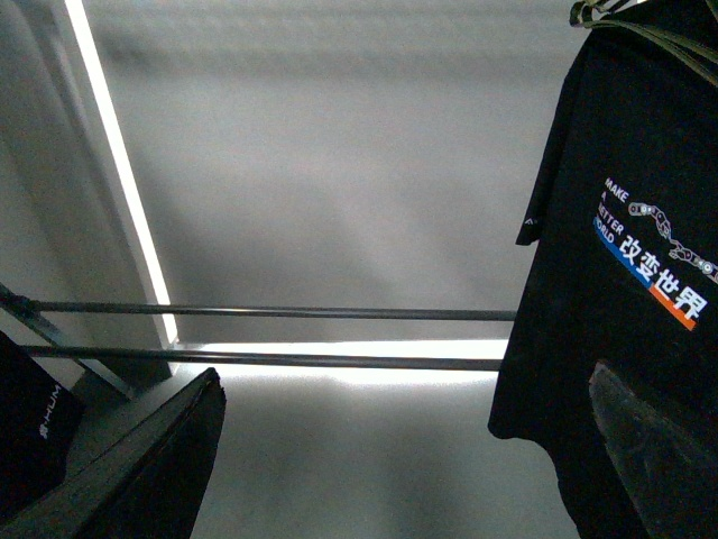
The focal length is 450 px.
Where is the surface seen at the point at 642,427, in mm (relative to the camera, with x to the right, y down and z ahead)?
(53, 29, 83)

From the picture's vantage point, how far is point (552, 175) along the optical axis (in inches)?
27.90

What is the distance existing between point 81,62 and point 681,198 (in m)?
1.317

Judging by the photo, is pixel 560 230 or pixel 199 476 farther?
pixel 560 230

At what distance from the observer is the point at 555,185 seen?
27.51 inches

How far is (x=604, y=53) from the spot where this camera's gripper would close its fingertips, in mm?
630

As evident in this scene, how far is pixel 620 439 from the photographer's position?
3.53 inches

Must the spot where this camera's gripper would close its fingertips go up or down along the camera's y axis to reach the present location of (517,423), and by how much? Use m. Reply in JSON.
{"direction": "down", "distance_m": 0.271}

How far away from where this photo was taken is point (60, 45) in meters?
1.094

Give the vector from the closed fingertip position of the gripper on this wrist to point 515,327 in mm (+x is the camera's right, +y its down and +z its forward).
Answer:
(275, 72, 710)

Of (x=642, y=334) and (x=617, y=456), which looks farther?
(x=642, y=334)

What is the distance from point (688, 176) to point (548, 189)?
0.818ft

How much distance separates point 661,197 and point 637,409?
54.4 centimetres

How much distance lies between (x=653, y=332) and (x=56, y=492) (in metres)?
0.647

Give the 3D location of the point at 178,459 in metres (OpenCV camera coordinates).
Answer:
(-0.032, 0.033, 0.080)

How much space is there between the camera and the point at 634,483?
0.283 ft

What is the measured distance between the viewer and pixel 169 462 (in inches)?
3.02

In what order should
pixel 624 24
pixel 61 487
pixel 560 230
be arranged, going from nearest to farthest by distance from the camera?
pixel 61 487 → pixel 624 24 → pixel 560 230

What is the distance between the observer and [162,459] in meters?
0.074

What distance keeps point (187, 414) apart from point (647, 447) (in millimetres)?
86

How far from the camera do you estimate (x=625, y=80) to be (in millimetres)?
539

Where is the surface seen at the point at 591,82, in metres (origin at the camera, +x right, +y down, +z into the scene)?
(0.316, -0.262, 0.603)

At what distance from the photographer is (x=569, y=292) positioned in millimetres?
721

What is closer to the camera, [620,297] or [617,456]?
[617,456]

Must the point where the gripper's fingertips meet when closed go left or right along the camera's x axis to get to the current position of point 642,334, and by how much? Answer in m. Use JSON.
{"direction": "right", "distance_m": 0.361}

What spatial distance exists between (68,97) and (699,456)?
144.2cm

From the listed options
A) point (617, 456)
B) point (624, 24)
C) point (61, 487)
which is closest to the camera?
point (61, 487)
